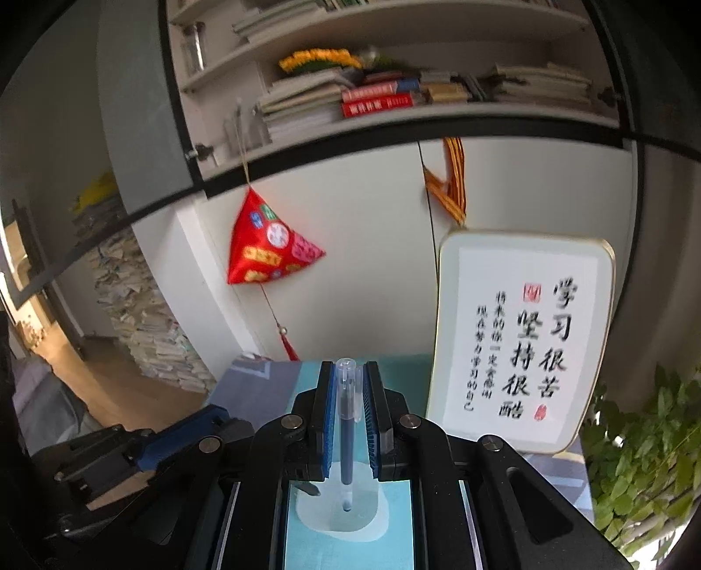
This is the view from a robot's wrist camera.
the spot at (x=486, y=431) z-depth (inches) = 9.9
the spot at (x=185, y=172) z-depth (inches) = 19.9
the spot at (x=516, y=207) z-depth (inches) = 16.7
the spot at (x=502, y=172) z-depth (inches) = 15.7
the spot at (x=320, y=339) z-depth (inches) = 27.7
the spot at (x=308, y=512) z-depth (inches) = 6.7
